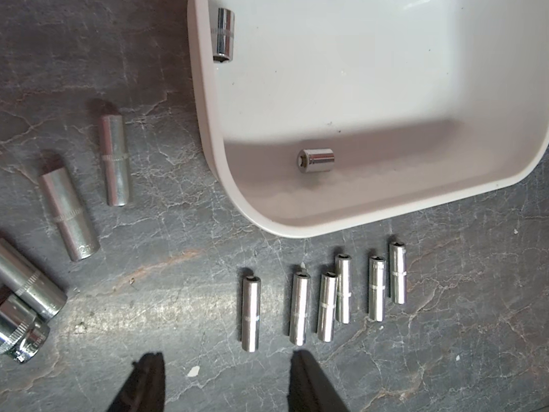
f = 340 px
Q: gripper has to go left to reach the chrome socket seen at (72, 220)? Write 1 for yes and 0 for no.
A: 1
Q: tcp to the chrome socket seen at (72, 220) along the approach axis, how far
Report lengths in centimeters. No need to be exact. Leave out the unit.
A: 9
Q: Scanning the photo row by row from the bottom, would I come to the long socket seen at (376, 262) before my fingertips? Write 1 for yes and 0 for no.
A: 0
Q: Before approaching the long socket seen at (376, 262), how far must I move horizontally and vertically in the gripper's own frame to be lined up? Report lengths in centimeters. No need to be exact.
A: right: 12; down: 9
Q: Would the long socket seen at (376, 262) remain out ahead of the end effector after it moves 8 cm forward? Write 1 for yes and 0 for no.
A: 1
